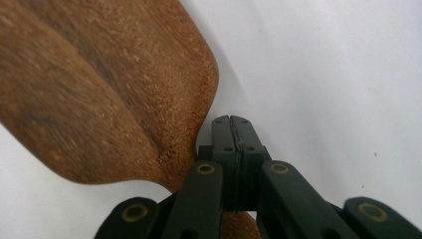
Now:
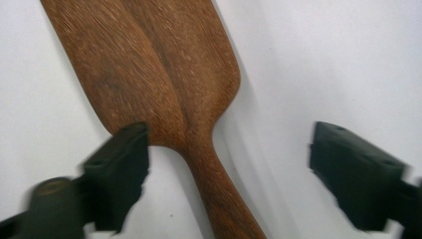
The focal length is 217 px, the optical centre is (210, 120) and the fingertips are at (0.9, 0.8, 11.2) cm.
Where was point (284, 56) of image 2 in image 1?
[277, 38]
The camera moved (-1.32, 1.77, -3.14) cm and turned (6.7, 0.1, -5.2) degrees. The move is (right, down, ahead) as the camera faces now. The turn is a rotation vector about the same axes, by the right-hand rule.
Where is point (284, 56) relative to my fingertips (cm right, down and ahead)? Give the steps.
Match in image 1: (277, 38)
Lens distortion: small
Corrected for the turn = (277, 38) rotated by (-6.7, -0.1, 5.2) degrees = (280, 72)
Parallax in y = 72 - 56 = 16 px
Pixels from centre = 72 - 120 = -48 px
Depth = (focal length * move down - pixels from centre * move ahead) / parallax = (217 * 1.77 - (-48) * (-3.14)) / 16 = (384.09 - 150.72) / 16 = 233.37 / 16 = 14.6 cm
Right of the camera = (x - centre x) * depth / focal length = (284 - 210) * 14.6 / 217 = 5.0 cm
Down from the camera = (y - centre y) * depth / focal length = (56 - 120) * 14.6 / 217 = -4.3 cm
Offset = (right, down, depth) - fingertips = (5.0, -4.3, 14.6) - (0.9, 0.8, 11.2) = (4.1, -5.1, 3.4) cm
Would closing now pinch that exact spot? no
